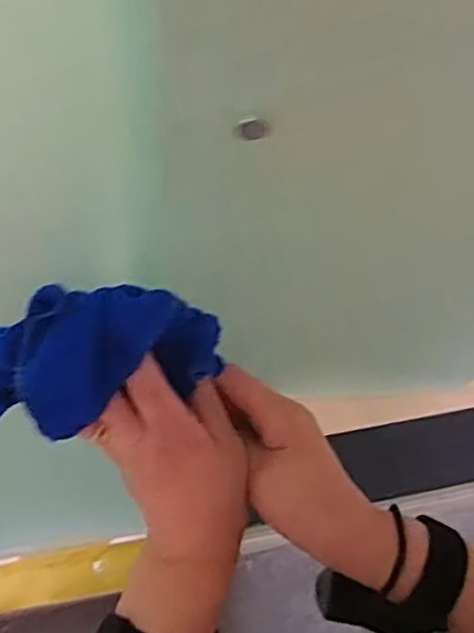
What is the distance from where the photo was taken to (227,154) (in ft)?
2.87

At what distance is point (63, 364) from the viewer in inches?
12.85

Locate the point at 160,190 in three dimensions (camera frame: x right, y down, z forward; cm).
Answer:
(-9.5, -15.7, 90.4)

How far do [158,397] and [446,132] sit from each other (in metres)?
0.54

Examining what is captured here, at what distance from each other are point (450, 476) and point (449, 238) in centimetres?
70.2

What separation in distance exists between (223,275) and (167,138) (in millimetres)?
190

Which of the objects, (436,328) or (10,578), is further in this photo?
(10,578)

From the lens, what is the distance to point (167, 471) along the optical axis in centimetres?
36.7

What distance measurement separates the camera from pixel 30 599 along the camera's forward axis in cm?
119.0

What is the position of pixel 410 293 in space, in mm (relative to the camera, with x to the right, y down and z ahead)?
(206, -28, 882)

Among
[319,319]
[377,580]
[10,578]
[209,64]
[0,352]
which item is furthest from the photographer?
[10,578]

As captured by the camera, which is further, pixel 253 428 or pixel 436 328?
pixel 436 328

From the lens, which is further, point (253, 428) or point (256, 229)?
point (256, 229)

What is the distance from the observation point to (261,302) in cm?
96.1

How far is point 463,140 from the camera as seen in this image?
2.510ft

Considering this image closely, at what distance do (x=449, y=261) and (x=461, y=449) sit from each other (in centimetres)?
65.2

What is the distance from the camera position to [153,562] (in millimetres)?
380

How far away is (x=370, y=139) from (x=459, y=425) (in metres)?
0.75

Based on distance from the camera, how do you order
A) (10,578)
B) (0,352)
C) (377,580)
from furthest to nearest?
(10,578) → (377,580) → (0,352)

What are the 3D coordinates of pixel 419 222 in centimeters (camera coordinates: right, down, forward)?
(20.4, -10.6, 83.5)

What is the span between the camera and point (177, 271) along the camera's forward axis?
0.95m

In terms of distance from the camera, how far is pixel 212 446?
1.241ft

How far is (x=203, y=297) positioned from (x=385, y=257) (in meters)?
0.24
